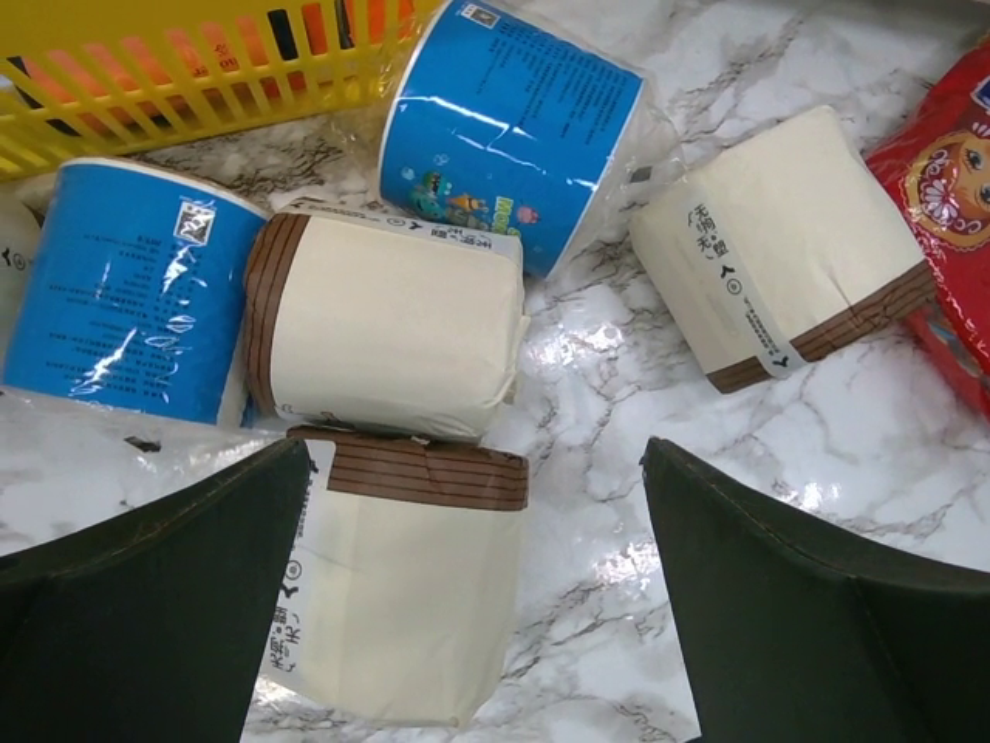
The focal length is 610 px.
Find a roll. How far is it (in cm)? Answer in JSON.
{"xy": [387, 324], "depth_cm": 24.8}
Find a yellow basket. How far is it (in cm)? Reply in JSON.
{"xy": [109, 76], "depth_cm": 27.3}
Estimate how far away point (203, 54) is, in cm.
27.7
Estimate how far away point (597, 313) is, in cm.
37.4
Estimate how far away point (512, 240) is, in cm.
28.4
